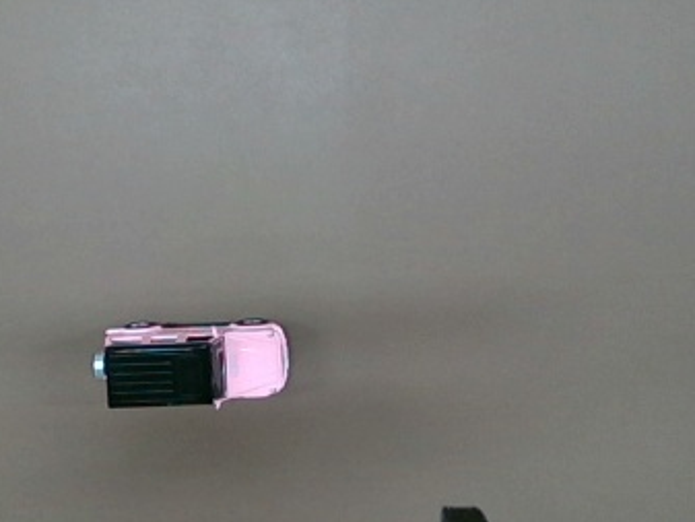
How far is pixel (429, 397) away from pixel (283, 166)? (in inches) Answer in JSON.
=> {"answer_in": 7.8}
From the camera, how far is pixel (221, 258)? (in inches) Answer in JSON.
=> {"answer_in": 22.1}
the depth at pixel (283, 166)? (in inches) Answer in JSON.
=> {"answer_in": 22.0}
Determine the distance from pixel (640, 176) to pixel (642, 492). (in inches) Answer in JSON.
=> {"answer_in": 9.1}
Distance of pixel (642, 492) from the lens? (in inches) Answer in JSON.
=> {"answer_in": 24.3}
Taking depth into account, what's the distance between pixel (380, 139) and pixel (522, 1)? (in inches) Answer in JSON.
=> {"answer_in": 5.4}
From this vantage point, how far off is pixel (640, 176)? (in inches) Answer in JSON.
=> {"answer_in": 23.1}
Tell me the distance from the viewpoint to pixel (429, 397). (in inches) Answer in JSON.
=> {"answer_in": 23.3}
